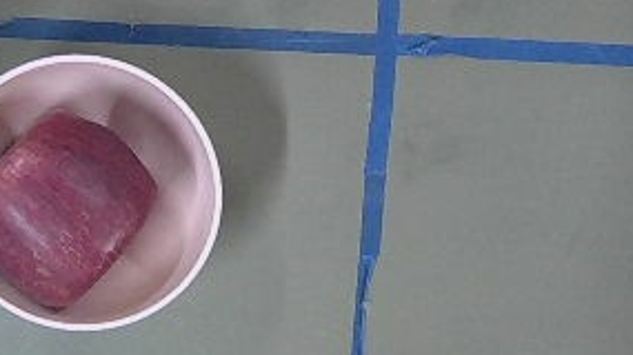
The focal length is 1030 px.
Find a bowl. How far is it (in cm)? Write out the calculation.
Position in the image: (105, 92)
Edges: (79, 56), (79, 329)
Size in pixels = 329 - 56 = 273 px
Real size: about 11.8 cm
Depth = focal length * real size / size in pixels = 1030 * 11.8 / 273 = 44.5 cm
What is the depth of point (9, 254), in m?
0.43
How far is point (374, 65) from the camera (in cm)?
48.2
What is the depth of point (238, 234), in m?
0.49
